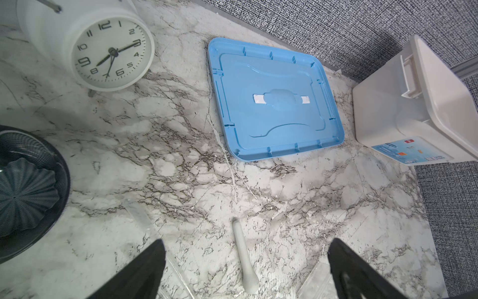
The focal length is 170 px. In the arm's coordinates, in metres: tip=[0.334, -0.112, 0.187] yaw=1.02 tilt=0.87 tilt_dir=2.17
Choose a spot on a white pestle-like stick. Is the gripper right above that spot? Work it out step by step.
White pestle-like stick: at (249, 277)
Where the gripper would land: (191, 225)
Offset right in the image ≈ 0.089 m
Offset up in the image ≈ -0.070 m
Image right, in the arm's axes = (cos(yaw), sin(yaw)) = (cos(1.02), sin(1.02)) = (0.523, 0.852)
Image up, in the arm's axes = (-sin(yaw), cos(yaw)) = (-0.852, 0.523)
Move = offset right · image right + offset up · image up = 0.089 · (0.523, 0.852) + (-0.070) · (-0.852, 0.523) = (0.106, 0.039) m
Goal = tip + move = (0.334, -0.112) + (0.106, 0.039) = (0.440, -0.073) m
Length of the move = √(0.106² + 0.039²) = 0.113 m
Lined up (within 0.02 m)? 0.113 ≥ 0.02, so no
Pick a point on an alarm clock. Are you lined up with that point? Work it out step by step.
Alarm clock: at (93, 36)
Where the gripper would land: (191, 225)
Offset right in the image ≈ -0.130 m
Offset up in the image ≈ 0.185 m
Image right, in the arm's axes = (cos(yaw), sin(yaw)) = (cos(1.02), sin(1.02)) = (0.523, 0.852)
Image up, in the arm's axes = (-sin(yaw), cos(yaw)) = (-0.852, 0.523)
Move = offset right · image right + offset up · image up = -0.130 · (0.523, 0.852) + 0.185 · (-0.852, 0.523) = (-0.226, -0.014) m
Goal = tip + move = (0.334, -0.112) + (-0.226, -0.014) = (0.108, -0.126) m
Length of the move = √((-0.226)² + (-0.014)²) = 0.226 m
Lined up (within 0.02 m)? 0.226 ≥ 0.02, so no
